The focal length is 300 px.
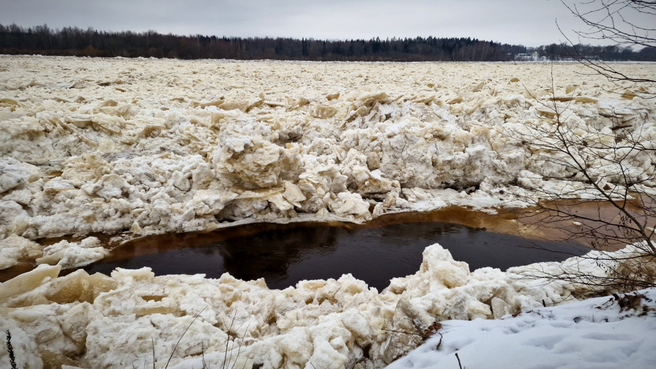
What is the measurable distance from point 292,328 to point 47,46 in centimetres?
3154

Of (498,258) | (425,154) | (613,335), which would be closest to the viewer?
(613,335)

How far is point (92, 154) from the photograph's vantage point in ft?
22.9

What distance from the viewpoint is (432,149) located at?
901cm

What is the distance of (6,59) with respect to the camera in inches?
640

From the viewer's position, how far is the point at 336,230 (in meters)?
7.06

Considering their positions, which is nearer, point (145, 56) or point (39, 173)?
point (39, 173)

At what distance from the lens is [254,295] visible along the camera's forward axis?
386cm

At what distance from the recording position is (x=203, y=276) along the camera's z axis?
4051mm

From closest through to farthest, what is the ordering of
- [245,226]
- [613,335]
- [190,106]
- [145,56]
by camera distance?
1. [613,335]
2. [245,226]
3. [190,106]
4. [145,56]

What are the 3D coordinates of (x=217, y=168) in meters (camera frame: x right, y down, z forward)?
(-2.59, -0.38, 7.02)

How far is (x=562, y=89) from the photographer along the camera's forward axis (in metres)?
12.4

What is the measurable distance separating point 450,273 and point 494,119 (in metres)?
8.27

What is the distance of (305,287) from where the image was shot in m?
4.15

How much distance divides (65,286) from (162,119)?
7.12 meters

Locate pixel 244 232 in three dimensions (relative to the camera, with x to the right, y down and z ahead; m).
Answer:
(-1.90, 1.10, 6.86)

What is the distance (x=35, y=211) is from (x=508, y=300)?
8544 millimetres

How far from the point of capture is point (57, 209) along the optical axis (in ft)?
20.5

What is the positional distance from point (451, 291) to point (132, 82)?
15.6 meters

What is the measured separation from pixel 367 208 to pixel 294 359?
5.23 meters

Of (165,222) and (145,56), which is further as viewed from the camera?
(145,56)

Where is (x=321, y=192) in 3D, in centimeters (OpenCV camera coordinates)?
(-16, 19, 762)

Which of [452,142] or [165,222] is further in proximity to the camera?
[452,142]
